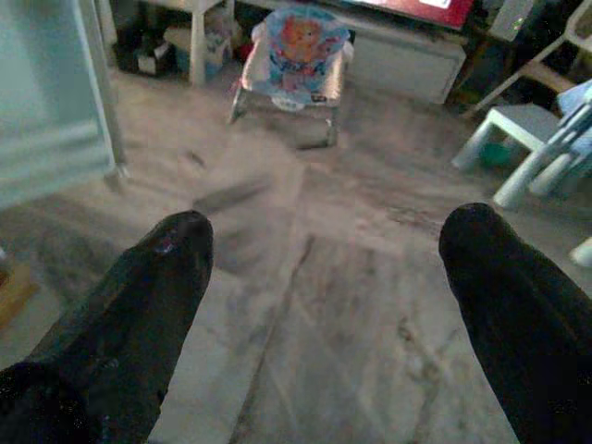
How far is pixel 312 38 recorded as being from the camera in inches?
64.97

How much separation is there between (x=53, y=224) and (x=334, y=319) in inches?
31.29

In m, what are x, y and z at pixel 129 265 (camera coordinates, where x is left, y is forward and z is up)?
(0.032, 0.071, -0.009)

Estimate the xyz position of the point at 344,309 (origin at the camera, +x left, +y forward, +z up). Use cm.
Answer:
(-12.7, 99.1, -23.9)

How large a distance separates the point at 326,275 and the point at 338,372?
0.897 feet

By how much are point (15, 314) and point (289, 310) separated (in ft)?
2.026

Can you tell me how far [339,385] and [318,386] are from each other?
5.0 centimetres

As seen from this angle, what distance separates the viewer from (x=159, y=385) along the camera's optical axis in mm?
71

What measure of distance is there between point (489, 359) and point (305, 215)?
113.7 centimetres

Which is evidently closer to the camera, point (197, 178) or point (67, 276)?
point (67, 276)

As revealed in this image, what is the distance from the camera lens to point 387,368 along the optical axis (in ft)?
2.951

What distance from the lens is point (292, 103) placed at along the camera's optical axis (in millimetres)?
1370

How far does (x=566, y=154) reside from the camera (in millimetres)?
1414

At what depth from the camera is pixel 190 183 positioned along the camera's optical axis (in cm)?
122.4

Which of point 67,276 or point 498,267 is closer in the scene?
point 498,267

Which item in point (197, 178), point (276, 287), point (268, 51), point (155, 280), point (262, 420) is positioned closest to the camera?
point (155, 280)

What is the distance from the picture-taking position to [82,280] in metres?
0.907

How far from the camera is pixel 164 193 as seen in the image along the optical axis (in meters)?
1.169

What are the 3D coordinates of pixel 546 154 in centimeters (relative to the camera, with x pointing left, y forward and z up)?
(-90.0, 134.5, 23.1)

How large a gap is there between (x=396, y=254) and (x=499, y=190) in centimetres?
62.0

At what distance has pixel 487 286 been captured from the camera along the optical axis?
8.0 centimetres

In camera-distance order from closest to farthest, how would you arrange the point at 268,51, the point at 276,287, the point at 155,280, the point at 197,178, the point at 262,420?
the point at 155,280 → the point at 262,420 → the point at 276,287 → the point at 197,178 → the point at 268,51

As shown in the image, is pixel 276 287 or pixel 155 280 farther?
pixel 276 287
